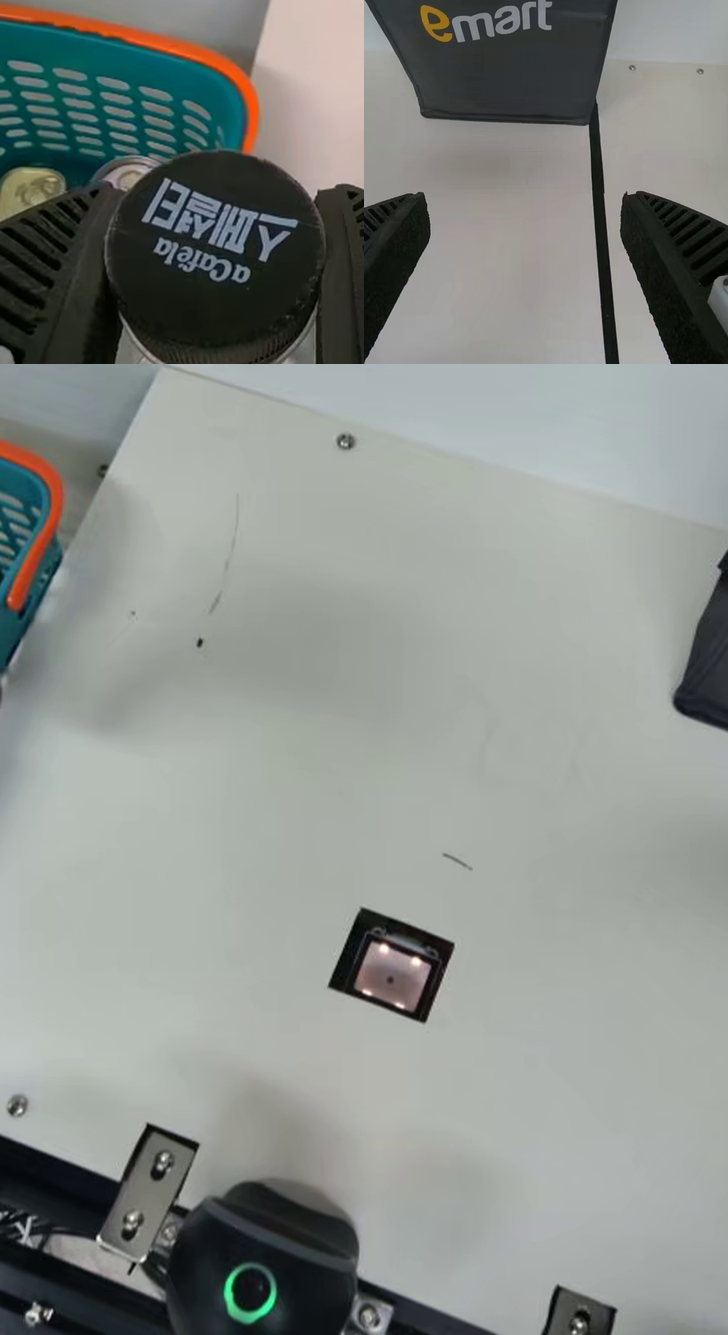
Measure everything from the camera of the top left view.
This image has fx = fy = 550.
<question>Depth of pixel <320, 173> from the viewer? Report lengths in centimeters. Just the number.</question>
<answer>38.6</answer>
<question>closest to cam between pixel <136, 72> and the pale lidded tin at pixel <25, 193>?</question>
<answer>pixel <136, 72></answer>
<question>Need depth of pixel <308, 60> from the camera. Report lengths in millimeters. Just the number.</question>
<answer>425</answer>
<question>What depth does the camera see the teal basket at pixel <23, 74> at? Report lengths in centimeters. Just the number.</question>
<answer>44.7</answer>
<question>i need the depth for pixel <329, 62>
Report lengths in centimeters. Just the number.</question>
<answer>42.4</answer>
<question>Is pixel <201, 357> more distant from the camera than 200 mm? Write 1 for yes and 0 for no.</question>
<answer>0</answer>
